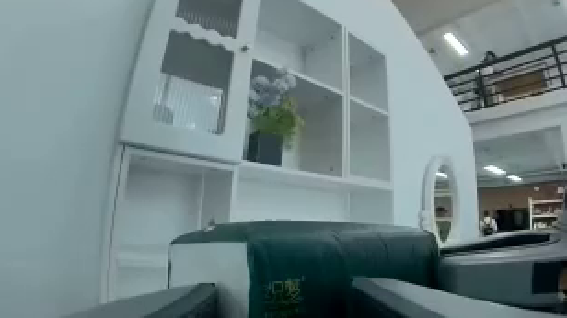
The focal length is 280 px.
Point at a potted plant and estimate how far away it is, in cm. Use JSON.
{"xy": [273, 114], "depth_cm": 81.2}
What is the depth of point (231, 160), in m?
0.689
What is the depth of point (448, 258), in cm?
15.6
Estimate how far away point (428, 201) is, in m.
1.601
